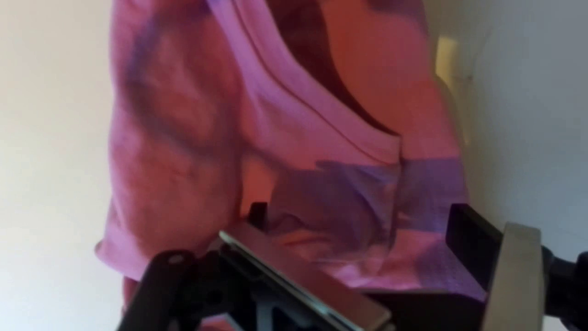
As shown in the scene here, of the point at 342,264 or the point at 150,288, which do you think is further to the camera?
the point at 342,264

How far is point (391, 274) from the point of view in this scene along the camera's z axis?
0.171 meters

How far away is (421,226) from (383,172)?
0.118 feet

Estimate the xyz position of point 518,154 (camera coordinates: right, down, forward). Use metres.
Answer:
(0.110, -0.006, 0.167)

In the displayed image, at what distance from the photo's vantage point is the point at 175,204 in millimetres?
156

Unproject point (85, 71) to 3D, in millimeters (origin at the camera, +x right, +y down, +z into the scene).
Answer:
(-115, -52, 183)

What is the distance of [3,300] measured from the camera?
0.844 feet

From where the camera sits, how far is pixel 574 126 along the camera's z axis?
0.520 feet

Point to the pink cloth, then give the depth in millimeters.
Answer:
(298,137), 156 millimeters

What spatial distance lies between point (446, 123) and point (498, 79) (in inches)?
1.37

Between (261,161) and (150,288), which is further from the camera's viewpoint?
(261,161)

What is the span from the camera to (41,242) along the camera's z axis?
0.231 m

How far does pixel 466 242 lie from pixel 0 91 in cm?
26.0

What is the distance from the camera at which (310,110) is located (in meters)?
0.149

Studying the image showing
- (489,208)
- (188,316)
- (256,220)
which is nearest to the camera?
(188,316)

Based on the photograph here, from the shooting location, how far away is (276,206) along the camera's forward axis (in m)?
0.165

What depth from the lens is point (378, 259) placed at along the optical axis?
0.167 meters

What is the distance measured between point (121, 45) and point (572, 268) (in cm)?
18.8
